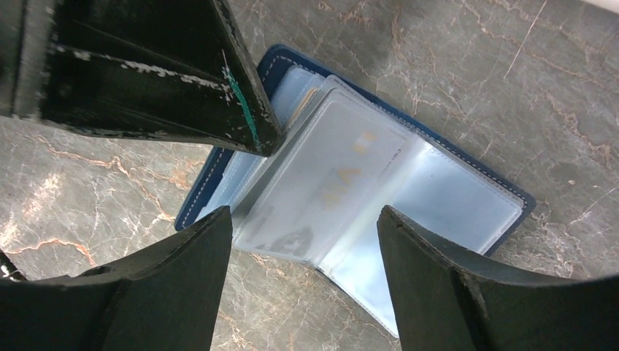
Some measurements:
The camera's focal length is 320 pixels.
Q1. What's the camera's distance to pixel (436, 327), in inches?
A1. 3.2 in.

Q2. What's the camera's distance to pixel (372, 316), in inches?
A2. 7.4 in.

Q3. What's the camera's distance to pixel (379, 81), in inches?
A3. 7.1 in.

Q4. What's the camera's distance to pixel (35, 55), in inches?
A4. 2.8 in.

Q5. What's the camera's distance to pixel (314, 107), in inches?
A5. 5.0 in.

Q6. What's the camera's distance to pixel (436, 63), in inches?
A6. 6.9 in.

